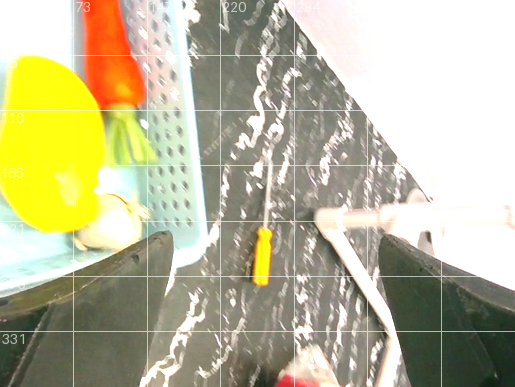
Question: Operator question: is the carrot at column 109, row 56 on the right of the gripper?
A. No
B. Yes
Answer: A.

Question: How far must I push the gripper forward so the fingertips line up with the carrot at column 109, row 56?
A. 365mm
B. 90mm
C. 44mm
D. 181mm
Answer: D.

